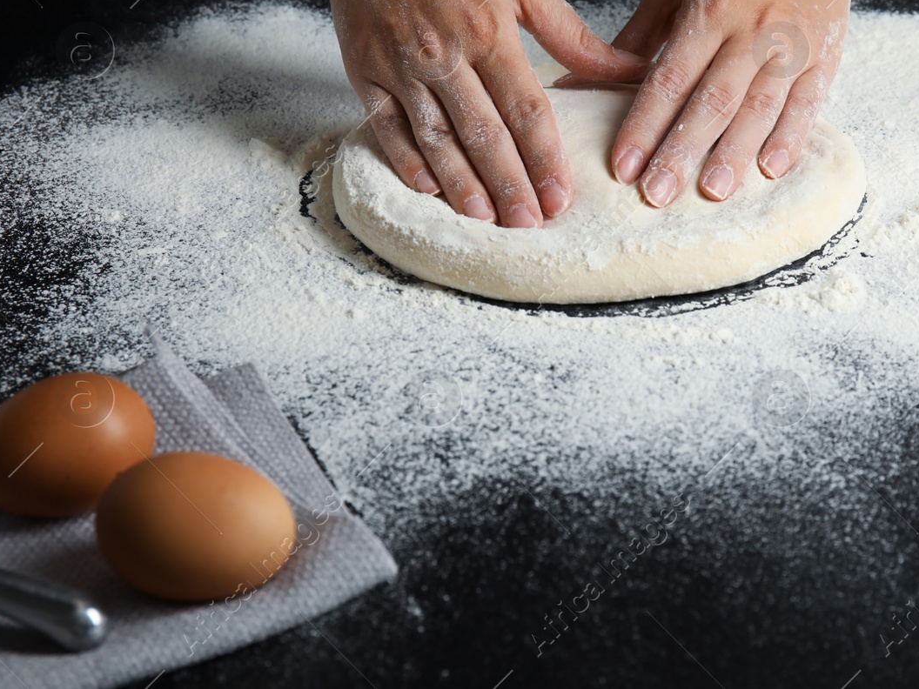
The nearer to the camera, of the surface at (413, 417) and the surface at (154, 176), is the surface at (413, 417).
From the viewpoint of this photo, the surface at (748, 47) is 66 cm away.
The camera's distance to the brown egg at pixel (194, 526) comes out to 45 cm.
